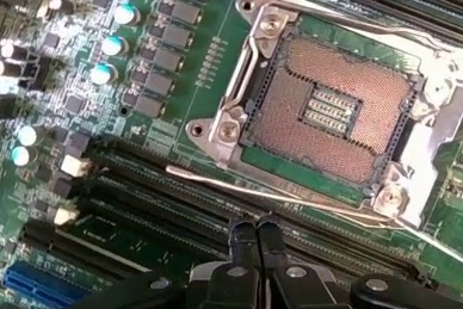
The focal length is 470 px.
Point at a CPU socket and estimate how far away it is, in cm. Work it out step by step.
Location: (360, 112)
Endpoints: (235, 69), (439, 145)
Size in pixels = sqrt((439 - 235)^2 + (145 - 69)^2) = 218 px
Real size ≈ 8.4 cm
Distance = focal length * real size / size in pixels = 470 * 8.4 / 218 = 18.1 cm
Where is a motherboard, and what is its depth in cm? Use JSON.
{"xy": [247, 31], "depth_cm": 19.4}
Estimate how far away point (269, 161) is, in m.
0.194
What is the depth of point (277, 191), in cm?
19.4
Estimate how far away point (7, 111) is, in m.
0.202
